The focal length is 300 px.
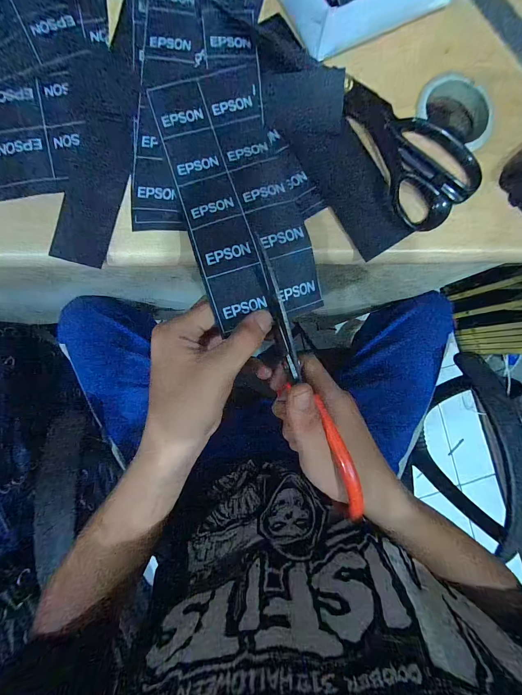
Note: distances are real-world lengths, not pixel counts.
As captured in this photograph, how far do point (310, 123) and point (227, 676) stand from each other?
0.367m

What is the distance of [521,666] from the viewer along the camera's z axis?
17.1cm

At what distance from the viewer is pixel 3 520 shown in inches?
21.56

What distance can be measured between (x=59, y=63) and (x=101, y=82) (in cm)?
3.2

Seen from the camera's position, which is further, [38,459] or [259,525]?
[38,459]

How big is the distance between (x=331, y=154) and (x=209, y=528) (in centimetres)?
34.8

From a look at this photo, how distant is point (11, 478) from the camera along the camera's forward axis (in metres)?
0.576

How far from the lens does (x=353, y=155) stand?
24.2 cm

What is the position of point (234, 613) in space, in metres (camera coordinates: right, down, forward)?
(-0.018, 0.176, 0.200)

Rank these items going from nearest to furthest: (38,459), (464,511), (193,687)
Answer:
(193,687) < (464,511) < (38,459)

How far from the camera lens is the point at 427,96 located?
25.1 centimetres

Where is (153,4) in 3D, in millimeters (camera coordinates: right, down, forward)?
(-83, -265, 233)

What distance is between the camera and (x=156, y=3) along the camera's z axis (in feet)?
0.763

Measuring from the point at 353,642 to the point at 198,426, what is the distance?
154 millimetres

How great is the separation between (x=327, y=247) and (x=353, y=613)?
255mm

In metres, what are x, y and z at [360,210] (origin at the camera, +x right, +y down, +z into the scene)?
(0.080, -0.110, 0.242)

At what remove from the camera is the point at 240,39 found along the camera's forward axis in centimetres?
23.9

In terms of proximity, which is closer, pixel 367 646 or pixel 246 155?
pixel 367 646

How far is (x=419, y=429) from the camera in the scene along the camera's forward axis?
58.0cm

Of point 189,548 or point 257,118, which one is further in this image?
point 189,548

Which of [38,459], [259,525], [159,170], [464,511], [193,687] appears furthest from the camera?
[38,459]

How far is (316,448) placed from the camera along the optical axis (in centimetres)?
19.9

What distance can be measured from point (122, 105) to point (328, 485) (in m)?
0.317
